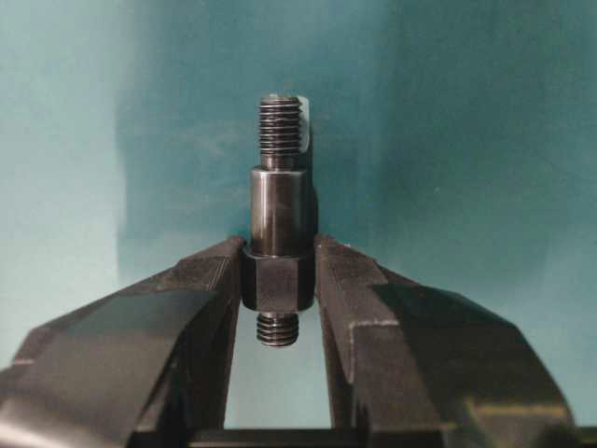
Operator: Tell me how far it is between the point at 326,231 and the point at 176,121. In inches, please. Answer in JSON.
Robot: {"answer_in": 1.8}
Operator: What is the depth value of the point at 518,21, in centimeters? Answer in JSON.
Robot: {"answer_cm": 13.8}
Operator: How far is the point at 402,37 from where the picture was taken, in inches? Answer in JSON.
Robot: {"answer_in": 5.4}
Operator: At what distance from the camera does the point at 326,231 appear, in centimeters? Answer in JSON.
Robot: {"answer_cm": 15.2}
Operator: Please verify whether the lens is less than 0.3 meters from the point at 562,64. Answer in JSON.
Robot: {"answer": true}
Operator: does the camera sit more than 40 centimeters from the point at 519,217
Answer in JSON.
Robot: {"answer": false}
